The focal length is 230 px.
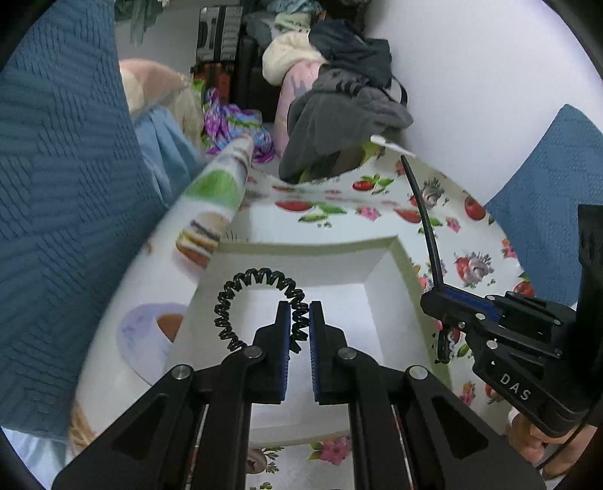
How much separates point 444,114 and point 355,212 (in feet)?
2.068

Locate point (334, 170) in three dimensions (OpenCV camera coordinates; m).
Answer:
(0.136, -0.295, 0.836)

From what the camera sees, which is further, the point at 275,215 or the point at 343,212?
the point at 343,212

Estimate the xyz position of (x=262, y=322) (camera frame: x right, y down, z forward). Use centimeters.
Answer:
(-4.4, 8.9, 26.9)

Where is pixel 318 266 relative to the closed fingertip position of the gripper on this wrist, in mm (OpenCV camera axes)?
(22, -16, 123)

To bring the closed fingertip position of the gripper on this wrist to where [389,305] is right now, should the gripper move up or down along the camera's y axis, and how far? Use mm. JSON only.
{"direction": "down", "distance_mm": 30}

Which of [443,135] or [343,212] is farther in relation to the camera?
[443,135]

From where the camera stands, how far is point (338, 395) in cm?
6.5

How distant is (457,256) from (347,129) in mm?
478

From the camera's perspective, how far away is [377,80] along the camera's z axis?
0.642 metres

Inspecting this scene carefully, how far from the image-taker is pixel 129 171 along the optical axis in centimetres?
22.1

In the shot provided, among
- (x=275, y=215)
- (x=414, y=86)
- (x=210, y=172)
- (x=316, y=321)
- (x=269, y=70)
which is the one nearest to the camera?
(x=316, y=321)

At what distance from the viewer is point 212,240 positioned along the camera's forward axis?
20.2cm

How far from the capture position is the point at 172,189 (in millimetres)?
371

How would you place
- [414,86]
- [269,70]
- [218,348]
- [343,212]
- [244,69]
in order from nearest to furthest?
[218,348] < [343,212] < [414,86] < [269,70] < [244,69]

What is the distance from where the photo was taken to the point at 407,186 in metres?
0.603

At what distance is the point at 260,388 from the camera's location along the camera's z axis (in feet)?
0.214

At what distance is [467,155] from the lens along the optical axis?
22.20 inches

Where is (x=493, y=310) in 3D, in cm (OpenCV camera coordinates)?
(12.9, 4.1, 10.9)

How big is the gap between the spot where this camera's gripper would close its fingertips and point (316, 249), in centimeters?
10.3

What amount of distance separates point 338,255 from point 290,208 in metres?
0.179

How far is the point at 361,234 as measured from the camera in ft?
1.250

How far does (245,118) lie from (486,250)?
1.263 meters

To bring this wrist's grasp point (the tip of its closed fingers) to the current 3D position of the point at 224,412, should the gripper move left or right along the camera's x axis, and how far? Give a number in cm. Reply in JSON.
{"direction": "left", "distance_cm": 2.0}

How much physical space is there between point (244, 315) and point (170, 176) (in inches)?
12.39

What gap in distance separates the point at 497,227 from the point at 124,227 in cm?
69.0

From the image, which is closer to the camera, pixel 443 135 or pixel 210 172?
pixel 210 172
